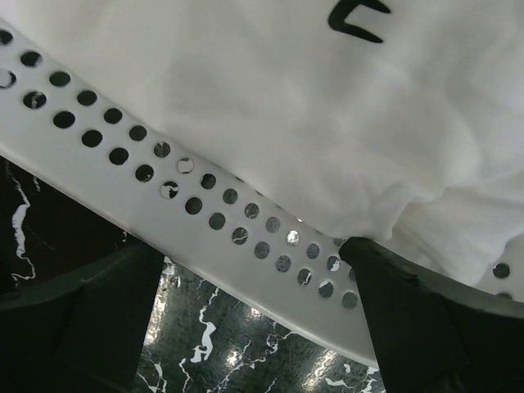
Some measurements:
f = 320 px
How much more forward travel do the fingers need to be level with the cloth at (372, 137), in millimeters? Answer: About 20 millimeters
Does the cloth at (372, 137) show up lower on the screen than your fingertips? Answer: No
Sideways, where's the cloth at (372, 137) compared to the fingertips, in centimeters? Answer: Right: 4.5 centimeters
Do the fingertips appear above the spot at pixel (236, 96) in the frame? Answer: No
